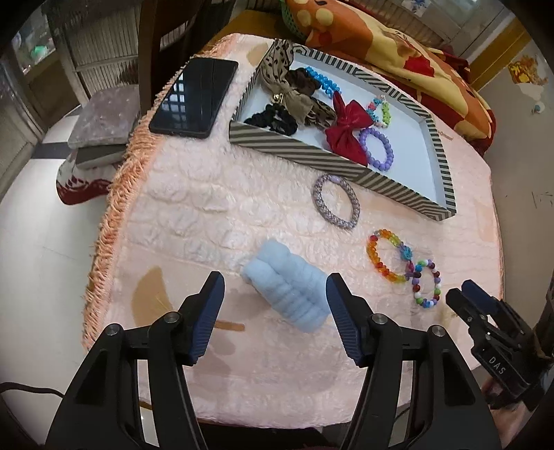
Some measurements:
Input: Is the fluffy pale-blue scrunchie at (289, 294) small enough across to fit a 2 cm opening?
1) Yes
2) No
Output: 2
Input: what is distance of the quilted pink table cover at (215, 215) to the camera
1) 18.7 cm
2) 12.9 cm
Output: 1
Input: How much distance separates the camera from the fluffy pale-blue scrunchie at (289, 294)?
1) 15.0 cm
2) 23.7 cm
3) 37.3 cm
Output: 1
